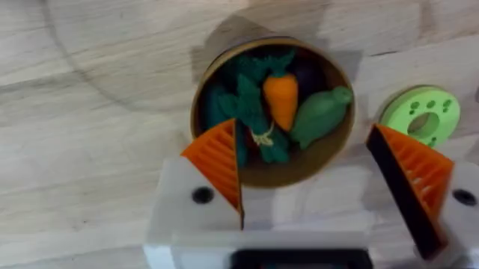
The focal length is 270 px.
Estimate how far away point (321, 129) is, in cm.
24.8
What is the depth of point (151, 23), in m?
0.279
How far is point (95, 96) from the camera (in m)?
0.308
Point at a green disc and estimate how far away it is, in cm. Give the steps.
Location: (421, 114)
Endpoints: (395, 98), (456, 126)
Size in pixels = sqrt((456 - 395)^2 + (126 - 98)^2) = 67 px
True size: about 8.2 cm
Depth = focal length * true size / size in pixels = 270 * 8.2 / 67 = 33.0 cm
